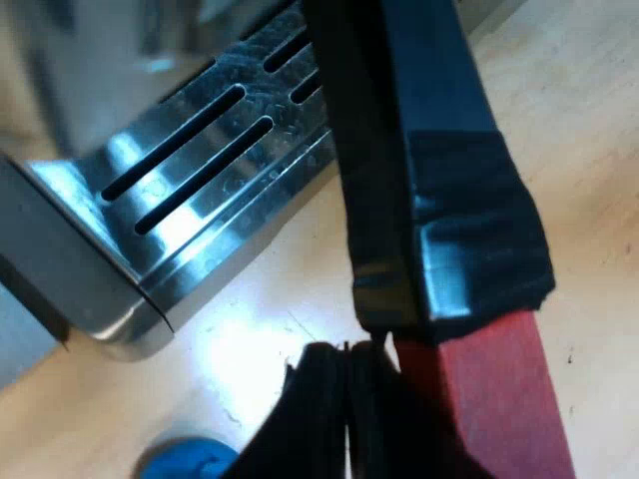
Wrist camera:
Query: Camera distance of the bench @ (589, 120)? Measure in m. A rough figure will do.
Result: It's 0.37 meters away.
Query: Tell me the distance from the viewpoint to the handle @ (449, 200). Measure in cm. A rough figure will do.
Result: Around 9 centimeters.
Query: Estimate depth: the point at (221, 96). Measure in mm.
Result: It's 229 millimeters away.
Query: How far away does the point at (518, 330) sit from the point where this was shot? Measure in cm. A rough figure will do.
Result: 9 centimeters from the camera.
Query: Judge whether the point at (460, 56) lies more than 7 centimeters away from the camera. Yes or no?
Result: yes
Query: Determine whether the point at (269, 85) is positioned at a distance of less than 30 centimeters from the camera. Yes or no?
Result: yes
